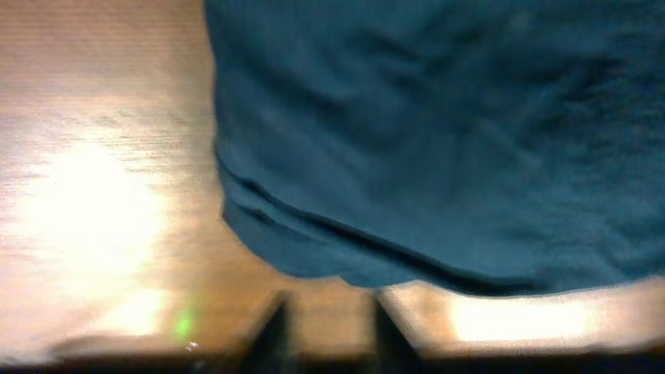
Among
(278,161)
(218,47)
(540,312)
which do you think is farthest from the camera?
(540,312)

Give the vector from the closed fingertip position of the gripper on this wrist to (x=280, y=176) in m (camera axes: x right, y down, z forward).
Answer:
(-0.025, -0.039, 0.065)

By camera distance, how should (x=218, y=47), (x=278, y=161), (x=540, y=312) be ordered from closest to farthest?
(x=218, y=47) → (x=278, y=161) → (x=540, y=312)

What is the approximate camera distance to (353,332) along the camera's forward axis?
247 mm

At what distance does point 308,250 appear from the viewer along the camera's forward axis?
7.34 inches

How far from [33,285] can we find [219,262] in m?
0.12

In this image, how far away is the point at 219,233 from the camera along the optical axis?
19.0cm

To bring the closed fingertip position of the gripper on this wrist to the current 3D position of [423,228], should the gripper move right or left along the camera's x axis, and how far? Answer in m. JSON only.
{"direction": "right", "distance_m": 0.048}

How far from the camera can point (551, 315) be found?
0.784 ft

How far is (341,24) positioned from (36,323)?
0.29 metres

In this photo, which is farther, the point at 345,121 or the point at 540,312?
the point at 540,312

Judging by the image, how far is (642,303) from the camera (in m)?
0.23

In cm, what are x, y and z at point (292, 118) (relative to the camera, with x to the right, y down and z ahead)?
(-1.8, -3.0, 14.6)

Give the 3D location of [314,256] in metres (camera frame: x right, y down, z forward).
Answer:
(-0.011, 0.038, 0.189)

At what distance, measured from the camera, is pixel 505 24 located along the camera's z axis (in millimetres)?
125

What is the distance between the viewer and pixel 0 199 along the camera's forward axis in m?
0.17

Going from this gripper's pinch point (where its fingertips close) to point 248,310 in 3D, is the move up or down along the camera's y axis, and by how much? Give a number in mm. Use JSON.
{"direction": "down", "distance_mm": 50}

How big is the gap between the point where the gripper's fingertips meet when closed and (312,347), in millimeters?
185

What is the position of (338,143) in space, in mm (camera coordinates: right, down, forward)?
(2, -20, 153)

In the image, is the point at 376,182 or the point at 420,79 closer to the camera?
the point at 420,79

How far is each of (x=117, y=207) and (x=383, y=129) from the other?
145mm

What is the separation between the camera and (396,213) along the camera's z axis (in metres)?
0.17

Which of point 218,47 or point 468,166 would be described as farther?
point 468,166

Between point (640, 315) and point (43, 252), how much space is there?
397 millimetres

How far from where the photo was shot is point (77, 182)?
6.66 inches

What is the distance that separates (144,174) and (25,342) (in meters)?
0.20

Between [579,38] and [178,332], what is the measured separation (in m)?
0.29
